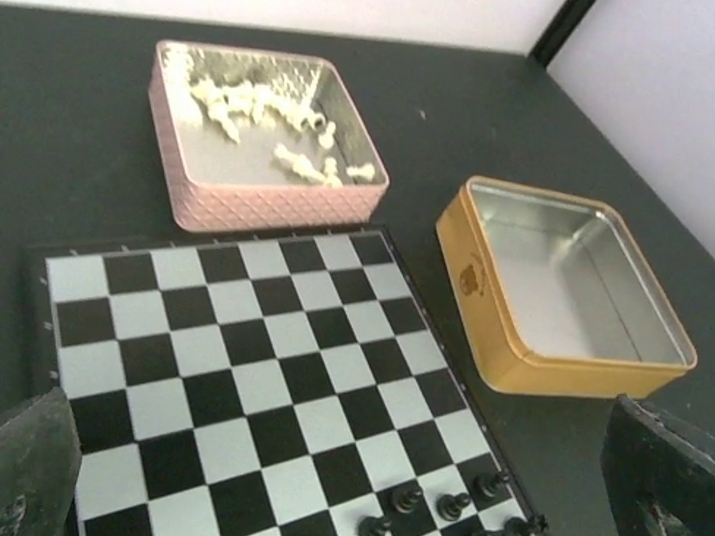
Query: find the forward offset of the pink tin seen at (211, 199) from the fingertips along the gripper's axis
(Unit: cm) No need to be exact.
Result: 31
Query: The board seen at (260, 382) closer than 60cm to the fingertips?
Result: yes
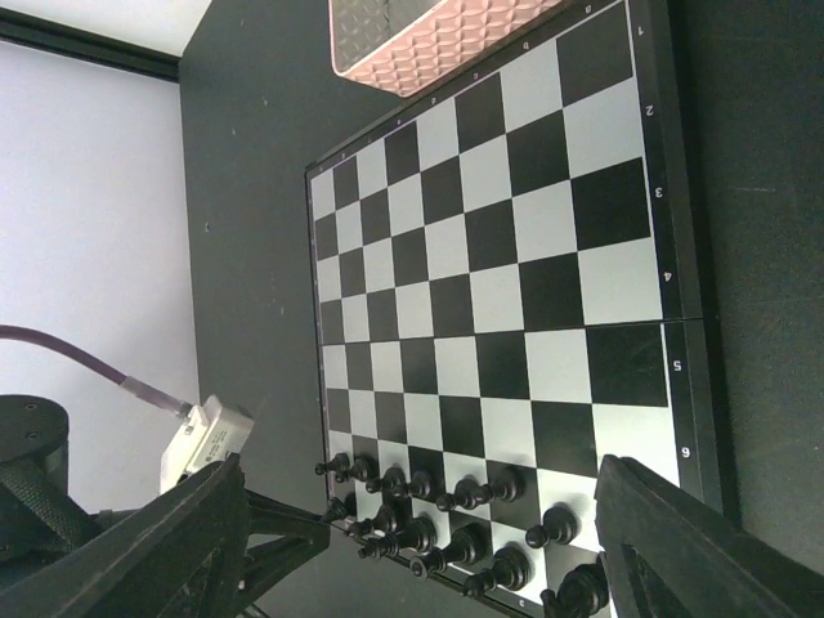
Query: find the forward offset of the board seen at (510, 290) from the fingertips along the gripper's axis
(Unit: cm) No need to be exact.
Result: 15
